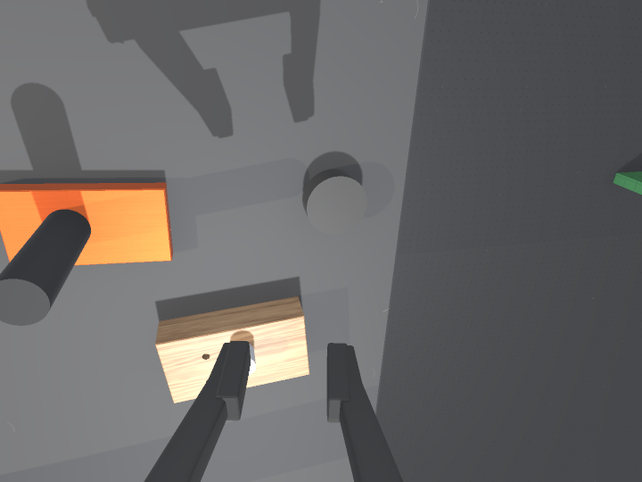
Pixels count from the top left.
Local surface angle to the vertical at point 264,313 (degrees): 0°
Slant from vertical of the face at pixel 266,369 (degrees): 90°
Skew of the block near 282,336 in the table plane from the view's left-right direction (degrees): 3°
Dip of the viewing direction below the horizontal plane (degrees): 60°
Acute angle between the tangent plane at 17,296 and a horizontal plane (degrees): 0°
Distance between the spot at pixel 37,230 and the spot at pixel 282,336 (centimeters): 13 cm
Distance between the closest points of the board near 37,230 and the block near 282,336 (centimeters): 4 cm
